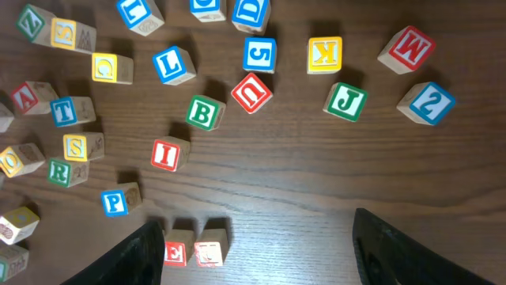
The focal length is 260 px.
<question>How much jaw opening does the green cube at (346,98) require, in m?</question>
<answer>That'd be about 0.033 meters.</answer>
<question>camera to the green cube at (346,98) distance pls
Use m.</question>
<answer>That's 0.241 meters.</answer>
